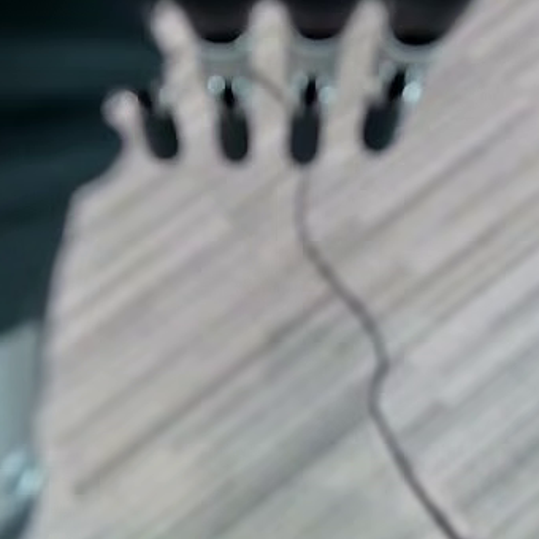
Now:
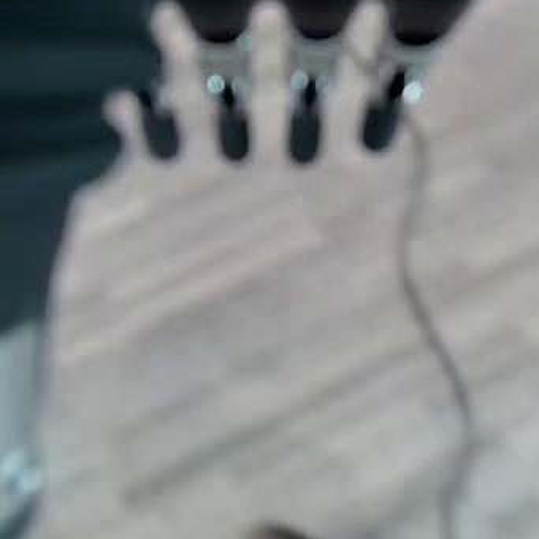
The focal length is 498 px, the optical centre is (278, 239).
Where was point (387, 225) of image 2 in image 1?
[282, 201]
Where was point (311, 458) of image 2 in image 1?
[239, 415]
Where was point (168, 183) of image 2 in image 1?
[85, 206]
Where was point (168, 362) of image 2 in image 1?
[103, 361]
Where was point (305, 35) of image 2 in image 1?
on the gripper
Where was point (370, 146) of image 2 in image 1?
on the gripper
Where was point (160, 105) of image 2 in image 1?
on the gripper
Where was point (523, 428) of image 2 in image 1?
[420, 347]
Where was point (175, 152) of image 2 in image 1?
on the gripper
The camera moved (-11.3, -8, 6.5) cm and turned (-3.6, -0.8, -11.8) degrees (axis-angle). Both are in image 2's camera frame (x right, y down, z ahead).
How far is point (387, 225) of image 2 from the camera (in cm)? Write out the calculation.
Match in image 1: (282, 201)
Lens distortion: small
Without the rotation = (282, 201) rotated by (3.6, 0.8, 11.8) degrees = (300, 172)
Shift in x = 300 − 387 = -87 px
Pixels from centre = 300 − 278 = 22 px
Depth = (focal length × move right − pixels from centre × move ahead) ÷ shift = (498 × (-11.3) − 22 × 6.5) ÷ (-87) = (-5627.4 − 143) ÷ (-87) = -5770.4 ÷ (-87) = 66.3 cm
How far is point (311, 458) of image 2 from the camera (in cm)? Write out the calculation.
Match in image 1: (239, 415)
Lens distortion: small
Without the rotation = (239, 415) rotated by (3.6, 0.8, 11.8) degrees = (215, 370)
Shift in x = 215 − 311 = -96 px
Pixels from centre = 215 − 278 = -63 px
Depth = (focal length × move right − pixels from centre × move ahead) ÷ shift = (498 × (-11.3) − (-63) × 6.5) ÷ (-96) = (-5627.4 − (-409.5)) ÷ (-96) = -5217.9 ÷ (-96) = 54.4 cm
